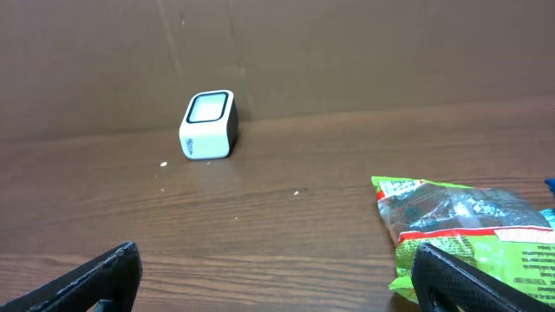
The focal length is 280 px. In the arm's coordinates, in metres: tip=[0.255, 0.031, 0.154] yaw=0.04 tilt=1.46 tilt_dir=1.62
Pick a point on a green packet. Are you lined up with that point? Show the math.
Green packet: at (479, 222)
Spot straight below the gripper: below the image
Offset right in the image ≈ 0.159 m
Offset up in the image ≈ 0.112 m
Image right, in the arm's axes = (cos(yaw), sin(yaw)) = (cos(0.04), sin(0.04)) = (0.999, 0.040)
Image up, in the arm's axes = (-sin(yaw), cos(yaw)) = (-0.040, 0.999)
Move = offset right · image right + offset up · image up = 0.159 · (0.999, 0.040) + 0.112 · (-0.040, 0.999) = (0.154, 0.118) m
Goal = tip + move = (0.255, 0.031) + (0.154, 0.118) = (0.409, 0.149) m
Length of the move = √(0.154² + 0.118²) = 0.194 m
Lined up (within 0.02 m)? 0.194 ≥ 0.02, so no
